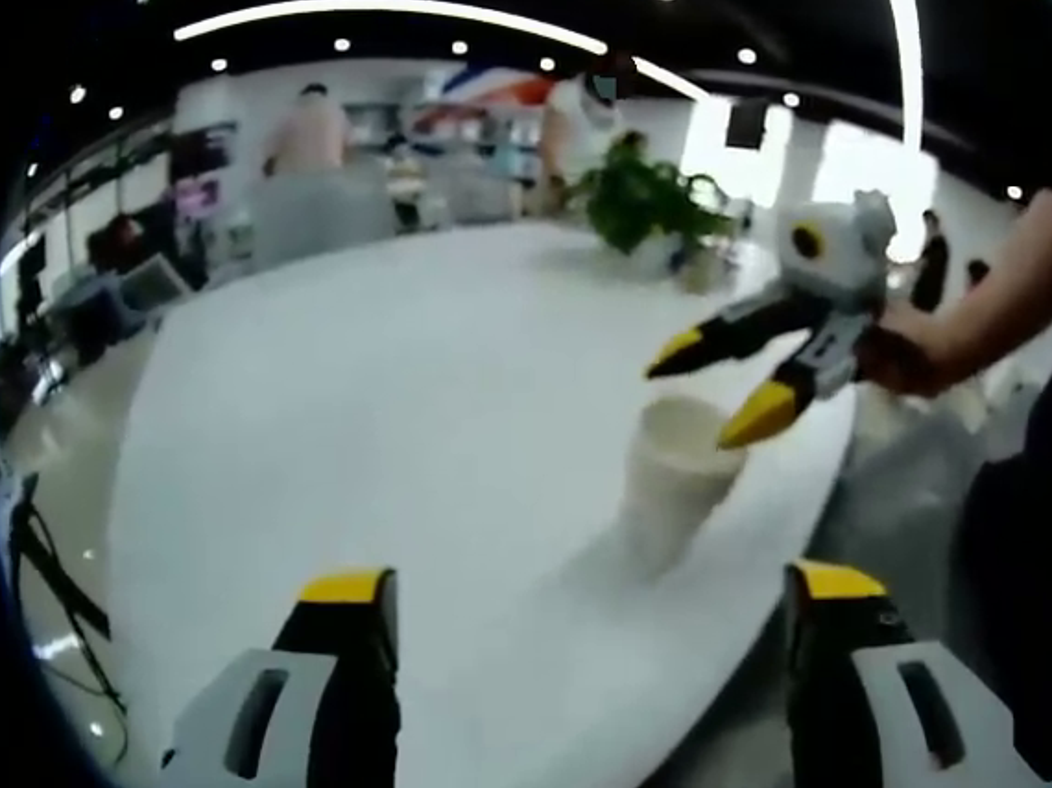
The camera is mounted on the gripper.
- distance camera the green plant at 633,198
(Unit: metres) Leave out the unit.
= 0.734
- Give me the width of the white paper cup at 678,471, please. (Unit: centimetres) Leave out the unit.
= 5.9
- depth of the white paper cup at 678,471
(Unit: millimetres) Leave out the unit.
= 211
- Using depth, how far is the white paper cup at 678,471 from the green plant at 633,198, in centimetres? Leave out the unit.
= 70.3
